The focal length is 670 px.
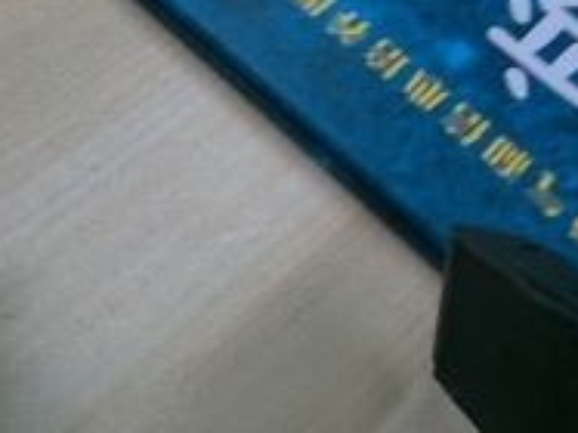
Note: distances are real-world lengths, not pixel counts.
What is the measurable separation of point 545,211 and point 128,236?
0.080 m

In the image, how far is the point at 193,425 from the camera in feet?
0.362

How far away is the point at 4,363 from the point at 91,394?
0.015 metres

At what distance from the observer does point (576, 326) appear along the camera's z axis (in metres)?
0.076

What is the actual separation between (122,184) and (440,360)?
0.063m

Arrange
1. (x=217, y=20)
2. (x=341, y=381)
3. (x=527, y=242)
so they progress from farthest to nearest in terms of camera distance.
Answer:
1. (x=217, y=20)
2. (x=341, y=381)
3. (x=527, y=242)

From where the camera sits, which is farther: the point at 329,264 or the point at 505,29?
the point at 505,29

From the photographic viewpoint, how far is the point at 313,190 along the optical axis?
0.136 m

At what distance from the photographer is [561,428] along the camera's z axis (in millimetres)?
78

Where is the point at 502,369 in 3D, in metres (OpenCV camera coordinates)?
(0.025, 0.018, 0.088)

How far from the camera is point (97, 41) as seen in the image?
13.6 cm

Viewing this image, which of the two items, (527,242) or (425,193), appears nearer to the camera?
(527,242)

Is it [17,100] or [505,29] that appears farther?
[505,29]

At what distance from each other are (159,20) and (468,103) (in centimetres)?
6.7

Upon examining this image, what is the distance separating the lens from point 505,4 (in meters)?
0.161

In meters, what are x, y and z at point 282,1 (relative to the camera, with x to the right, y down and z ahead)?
(-0.002, -0.046, 0.147)

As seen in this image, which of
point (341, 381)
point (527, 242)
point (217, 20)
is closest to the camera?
point (527, 242)

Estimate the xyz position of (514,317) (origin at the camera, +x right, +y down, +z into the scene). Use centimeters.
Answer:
(2.6, 1.2, 8.5)

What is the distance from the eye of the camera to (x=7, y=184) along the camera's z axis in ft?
0.387

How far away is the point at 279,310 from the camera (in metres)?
0.123

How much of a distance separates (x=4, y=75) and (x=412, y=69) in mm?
84

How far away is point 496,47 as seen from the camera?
0.155 m

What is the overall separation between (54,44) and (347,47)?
6.2 cm
